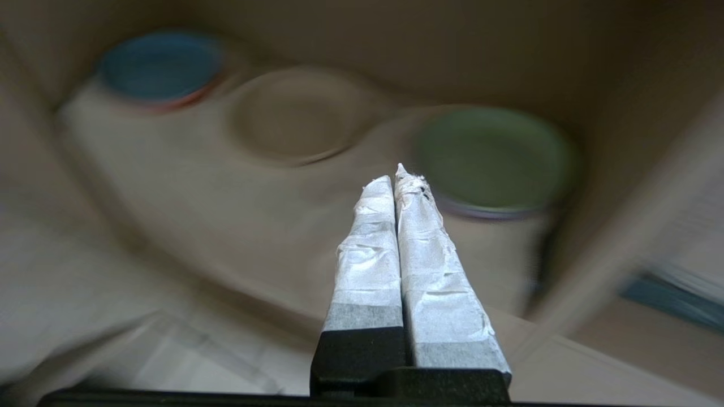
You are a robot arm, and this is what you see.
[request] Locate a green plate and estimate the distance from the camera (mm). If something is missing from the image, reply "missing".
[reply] <495, 161>, 451 mm
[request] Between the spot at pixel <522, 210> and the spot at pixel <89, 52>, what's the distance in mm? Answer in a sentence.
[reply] A straight line from the spot at pixel <522, 210> to the spot at pixel <89, 52> would be 739 mm long.
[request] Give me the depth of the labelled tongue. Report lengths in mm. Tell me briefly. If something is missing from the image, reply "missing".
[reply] missing
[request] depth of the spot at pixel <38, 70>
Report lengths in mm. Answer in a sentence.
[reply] From the lens, the spot at pixel <38, 70> is about 561 mm away.
